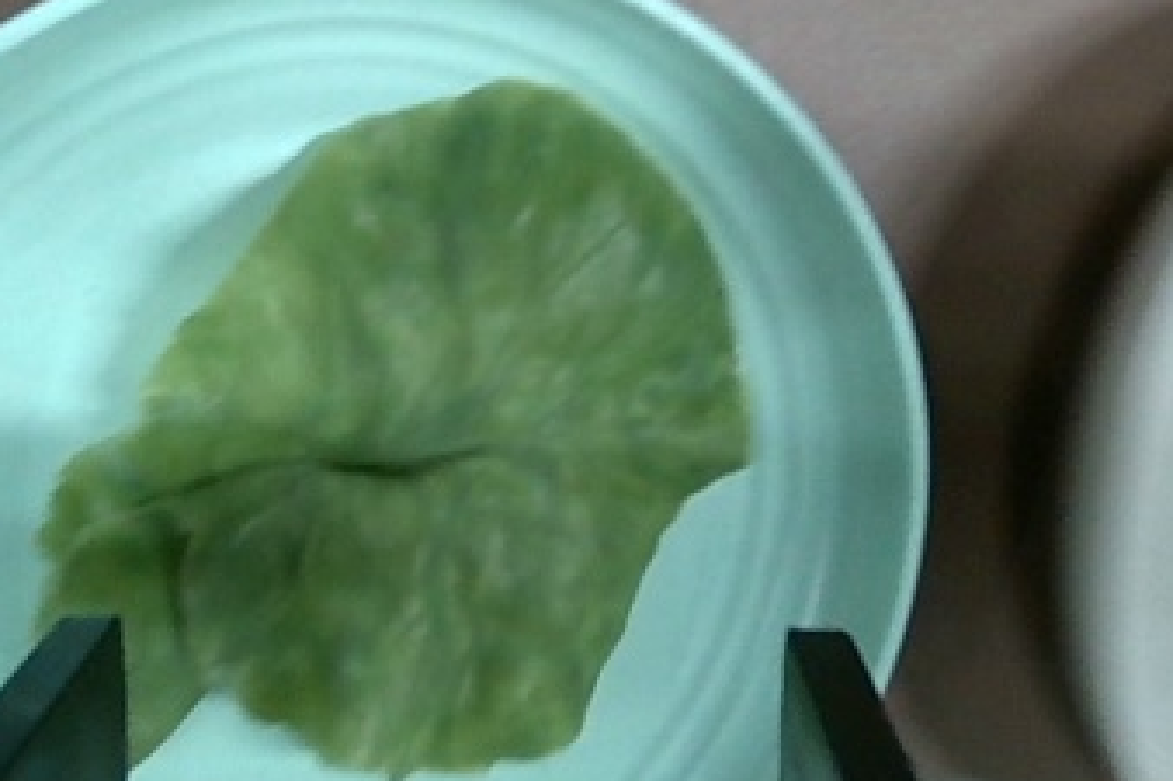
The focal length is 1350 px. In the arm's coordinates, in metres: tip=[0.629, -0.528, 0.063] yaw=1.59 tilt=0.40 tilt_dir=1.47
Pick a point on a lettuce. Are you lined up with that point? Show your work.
Lettuce: at (400, 480)
Going straight down, the gripper lands at: (347, 559)
Error right in the picture ≈ 0.009 m
Error up in the picture ≈ 0.011 m
Picture right, in the arm's axes = (cos(yaw), sin(yaw)) = (cos(1.59), sin(1.59)) = (-0.019, 1.000)
Picture up, in the arm's axes = (-sin(yaw), cos(yaw)) = (-1.000, -0.019)
Move = error right × picture right + error up × picture up = 0.009 × (-0.019, 1.000) + 0.011 × (-1.000, -0.019) = (-0.011, 0.009) m
Goal = tip + move = (0.629, -0.528) + (-0.011, 0.009) = (0.618, -0.519) m
Length of the move = √((-0.011)² + 0.009²) = 0.014 m
Lined up (within 0.02 m)? 0.014 < 0.02, so yes
